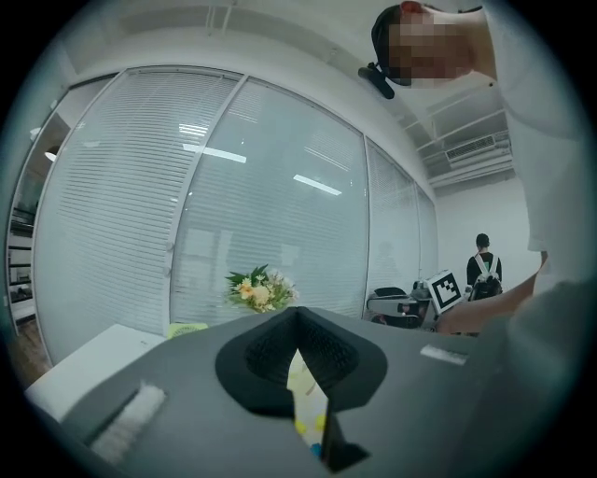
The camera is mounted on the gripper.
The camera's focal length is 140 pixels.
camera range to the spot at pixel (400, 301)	23.1 centimeters
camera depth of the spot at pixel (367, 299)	90.6 centimeters
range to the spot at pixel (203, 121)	51.1 centimeters
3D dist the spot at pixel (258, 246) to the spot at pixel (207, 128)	65.0 centimeters
